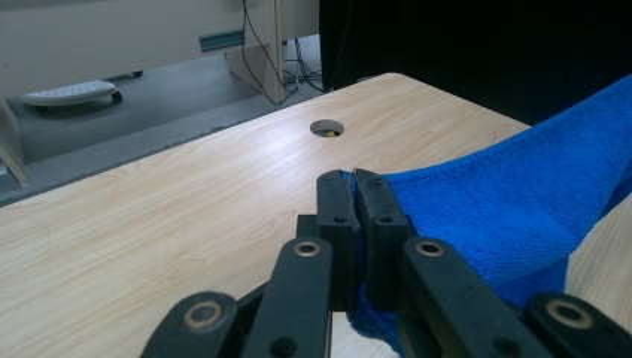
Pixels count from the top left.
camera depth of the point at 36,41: 107.6 cm
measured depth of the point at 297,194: 35.5 cm
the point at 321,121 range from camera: 47.9 cm
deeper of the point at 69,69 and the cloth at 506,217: the point at 69,69
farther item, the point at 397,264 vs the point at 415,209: the point at 415,209
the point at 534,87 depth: 103.2 cm
